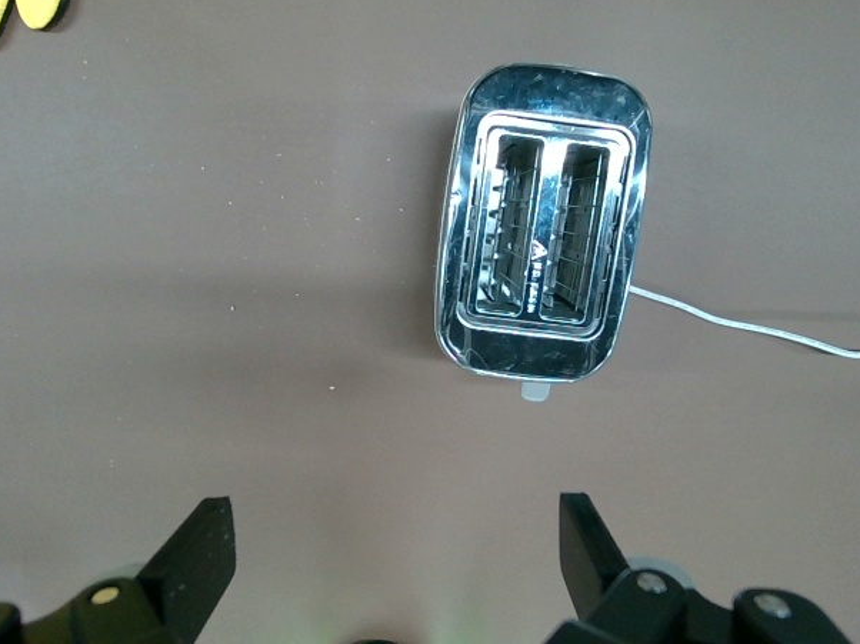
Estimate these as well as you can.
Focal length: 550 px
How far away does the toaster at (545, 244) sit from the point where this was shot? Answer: Roughly 43 cm
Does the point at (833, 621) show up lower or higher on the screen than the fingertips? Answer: Lower
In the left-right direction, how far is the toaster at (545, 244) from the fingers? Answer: 10 cm to the right
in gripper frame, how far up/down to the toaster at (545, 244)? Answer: 7 cm up
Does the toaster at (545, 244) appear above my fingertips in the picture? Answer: Yes
